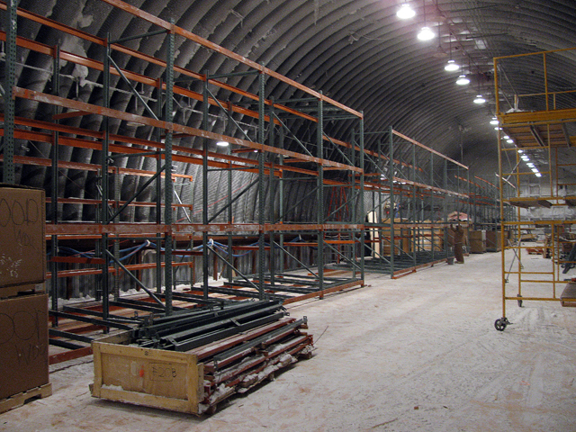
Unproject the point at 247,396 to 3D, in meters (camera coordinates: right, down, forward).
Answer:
(-0.42, 1.87, 4.74)

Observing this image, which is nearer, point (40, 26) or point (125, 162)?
point (40, 26)

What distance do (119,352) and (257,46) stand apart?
34.1 ft

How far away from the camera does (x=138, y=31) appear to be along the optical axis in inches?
374

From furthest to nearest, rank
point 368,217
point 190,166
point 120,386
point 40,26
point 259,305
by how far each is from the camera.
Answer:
point 368,217 > point 190,166 > point 40,26 > point 259,305 > point 120,386

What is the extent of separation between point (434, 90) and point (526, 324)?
56.1 ft

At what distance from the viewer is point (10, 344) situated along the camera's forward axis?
4.22 m

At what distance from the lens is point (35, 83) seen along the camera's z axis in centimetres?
838

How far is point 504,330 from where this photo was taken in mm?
7391

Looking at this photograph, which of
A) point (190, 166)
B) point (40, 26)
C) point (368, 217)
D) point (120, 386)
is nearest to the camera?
point (120, 386)

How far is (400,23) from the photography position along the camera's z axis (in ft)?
49.6

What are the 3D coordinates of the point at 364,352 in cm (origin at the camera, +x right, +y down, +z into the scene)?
(104, 187, 628)

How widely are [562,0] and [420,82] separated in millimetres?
8471

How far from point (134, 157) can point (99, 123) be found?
133 cm

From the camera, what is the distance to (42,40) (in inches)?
332

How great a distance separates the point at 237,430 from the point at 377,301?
6.93 metres

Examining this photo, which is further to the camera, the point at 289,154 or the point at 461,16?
the point at 461,16

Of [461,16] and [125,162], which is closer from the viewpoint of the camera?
[125,162]

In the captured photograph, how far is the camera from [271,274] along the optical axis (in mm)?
11062

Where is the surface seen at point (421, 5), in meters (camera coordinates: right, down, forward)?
(4.21, -6.62, 14.43)

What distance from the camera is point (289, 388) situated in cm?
495

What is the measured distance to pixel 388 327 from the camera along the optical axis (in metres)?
7.78

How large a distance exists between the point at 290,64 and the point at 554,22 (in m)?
8.18
